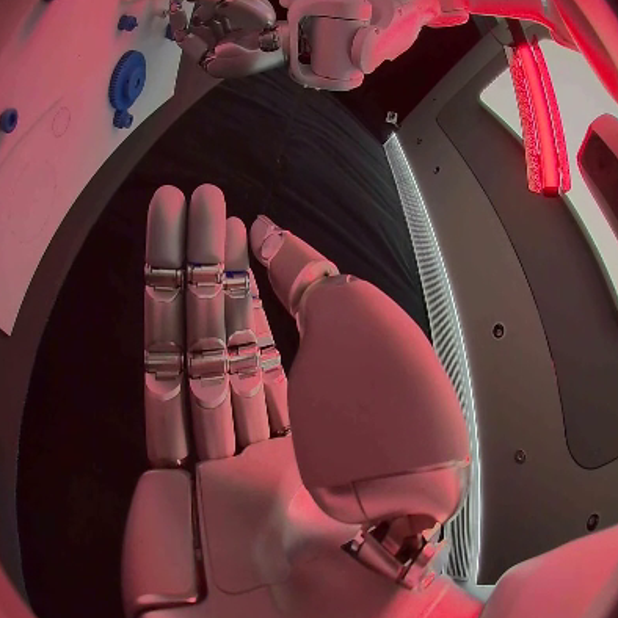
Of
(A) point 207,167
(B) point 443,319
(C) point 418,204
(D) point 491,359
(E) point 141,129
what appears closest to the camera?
(E) point 141,129

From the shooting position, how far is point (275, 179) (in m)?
0.972

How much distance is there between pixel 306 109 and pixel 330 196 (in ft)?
2.752

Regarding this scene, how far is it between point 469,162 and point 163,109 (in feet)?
7.173

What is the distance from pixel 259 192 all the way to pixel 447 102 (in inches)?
97.06

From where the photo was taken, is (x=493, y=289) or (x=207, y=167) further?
(x=493, y=289)

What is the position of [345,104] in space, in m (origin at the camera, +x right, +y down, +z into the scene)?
(0.497, -2.160, 2.291)

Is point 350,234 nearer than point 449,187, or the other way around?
point 350,234

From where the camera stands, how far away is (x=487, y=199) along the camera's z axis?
1248 mm

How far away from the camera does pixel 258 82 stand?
1194 millimetres

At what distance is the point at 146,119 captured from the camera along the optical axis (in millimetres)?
239

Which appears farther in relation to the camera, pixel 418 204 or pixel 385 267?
pixel 418 204

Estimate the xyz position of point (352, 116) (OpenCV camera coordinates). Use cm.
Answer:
(54.0, -189.4, 218.8)

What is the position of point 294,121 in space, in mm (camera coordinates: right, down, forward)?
(-99, -1059, 1278)

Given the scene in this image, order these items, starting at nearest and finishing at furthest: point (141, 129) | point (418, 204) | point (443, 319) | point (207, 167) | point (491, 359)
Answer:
point (141, 129) → point (207, 167) → point (491, 359) → point (443, 319) → point (418, 204)

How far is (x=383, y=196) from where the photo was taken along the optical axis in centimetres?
177.6

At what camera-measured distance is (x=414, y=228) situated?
1.830 m

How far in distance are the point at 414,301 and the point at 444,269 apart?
0.379 m

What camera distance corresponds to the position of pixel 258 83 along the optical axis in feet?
3.886

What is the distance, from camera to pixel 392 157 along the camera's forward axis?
7.753 feet

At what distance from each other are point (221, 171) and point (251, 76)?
99.8cm

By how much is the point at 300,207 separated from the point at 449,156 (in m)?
1.753

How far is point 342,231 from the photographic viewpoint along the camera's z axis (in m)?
1.186
